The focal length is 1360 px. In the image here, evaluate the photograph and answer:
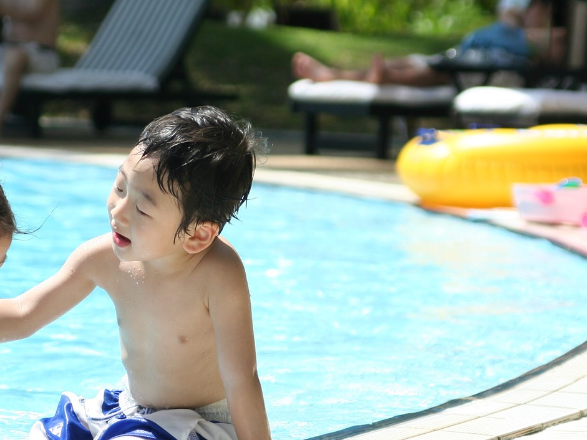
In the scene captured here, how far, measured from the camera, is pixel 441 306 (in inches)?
257

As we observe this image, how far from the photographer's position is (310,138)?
41.3 ft

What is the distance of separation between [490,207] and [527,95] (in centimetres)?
161

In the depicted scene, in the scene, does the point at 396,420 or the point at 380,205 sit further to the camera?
the point at 380,205

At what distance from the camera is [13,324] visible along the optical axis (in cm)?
337

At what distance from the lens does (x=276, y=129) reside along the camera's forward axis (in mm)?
14570

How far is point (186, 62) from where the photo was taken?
15.2m

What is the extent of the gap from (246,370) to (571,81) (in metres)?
9.42

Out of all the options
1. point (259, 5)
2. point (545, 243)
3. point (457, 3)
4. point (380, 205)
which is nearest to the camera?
point (545, 243)

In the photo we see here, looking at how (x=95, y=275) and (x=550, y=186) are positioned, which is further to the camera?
(x=550, y=186)

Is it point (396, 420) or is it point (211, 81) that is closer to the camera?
point (396, 420)

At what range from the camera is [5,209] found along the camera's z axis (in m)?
2.96

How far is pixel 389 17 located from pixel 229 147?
18.9 meters

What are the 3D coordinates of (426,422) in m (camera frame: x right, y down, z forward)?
(0.37, 0.57, 3.81)

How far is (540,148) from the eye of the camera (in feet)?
29.0

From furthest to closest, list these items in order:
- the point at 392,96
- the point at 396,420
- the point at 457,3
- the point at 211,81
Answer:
the point at 457,3, the point at 211,81, the point at 392,96, the point at 396,420

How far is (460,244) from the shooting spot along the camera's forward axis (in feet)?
26.7

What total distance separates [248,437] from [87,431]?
562 mm

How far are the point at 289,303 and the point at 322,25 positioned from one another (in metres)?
13.3

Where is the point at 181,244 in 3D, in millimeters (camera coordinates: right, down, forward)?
(-251, 55, 3048)

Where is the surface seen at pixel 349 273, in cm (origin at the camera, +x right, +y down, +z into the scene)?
(30, 29, 748)

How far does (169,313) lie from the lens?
3206 millimetres

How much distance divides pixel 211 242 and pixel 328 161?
29.6 feet
